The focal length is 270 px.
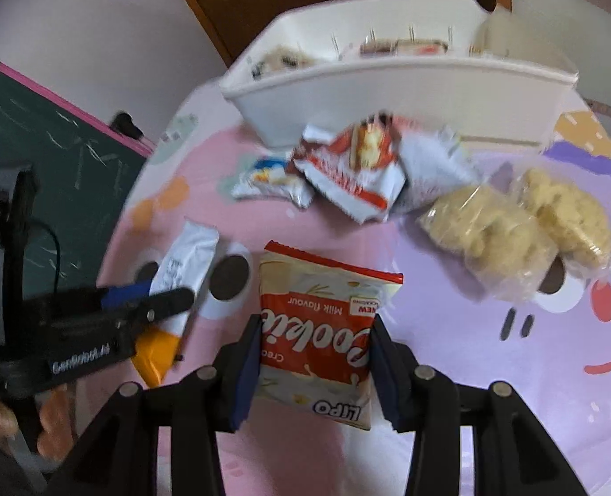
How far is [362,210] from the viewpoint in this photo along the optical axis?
14.3 centimetres

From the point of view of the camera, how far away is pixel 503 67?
4.74 inches

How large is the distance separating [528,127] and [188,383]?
0.287 m

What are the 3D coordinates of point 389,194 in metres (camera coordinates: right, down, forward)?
(0.046, -0.030, 0.142)

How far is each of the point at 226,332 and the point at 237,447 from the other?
3.57 inches

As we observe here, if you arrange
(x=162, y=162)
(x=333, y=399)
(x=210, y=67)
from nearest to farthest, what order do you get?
(x=333, y=399), (x=162, y=162), (x=210, y=67)

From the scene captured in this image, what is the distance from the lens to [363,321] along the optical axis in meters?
0.104

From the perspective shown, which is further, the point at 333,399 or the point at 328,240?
the point at 328,240

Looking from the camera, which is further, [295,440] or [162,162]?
[162,162]

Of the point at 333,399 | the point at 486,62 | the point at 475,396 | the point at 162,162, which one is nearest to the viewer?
the point at 475,396

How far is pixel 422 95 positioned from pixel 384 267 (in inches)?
5.39

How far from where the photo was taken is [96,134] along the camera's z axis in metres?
0.469

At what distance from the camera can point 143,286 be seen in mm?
189

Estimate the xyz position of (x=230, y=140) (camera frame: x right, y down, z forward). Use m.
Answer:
(-0.095, -0.135, 0.312)

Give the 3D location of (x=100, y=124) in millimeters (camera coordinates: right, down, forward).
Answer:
(-511, -305, 475)

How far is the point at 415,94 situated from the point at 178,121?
0.411 meters

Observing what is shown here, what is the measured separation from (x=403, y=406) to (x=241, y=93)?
0.237 m

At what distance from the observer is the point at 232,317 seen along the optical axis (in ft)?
0.657

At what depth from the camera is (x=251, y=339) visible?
9.5 centimetres

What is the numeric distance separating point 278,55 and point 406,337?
28.8cm

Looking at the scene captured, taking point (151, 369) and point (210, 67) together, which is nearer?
point (151, 369)

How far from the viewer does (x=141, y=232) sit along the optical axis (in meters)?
0.297

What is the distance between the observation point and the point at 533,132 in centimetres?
16.0
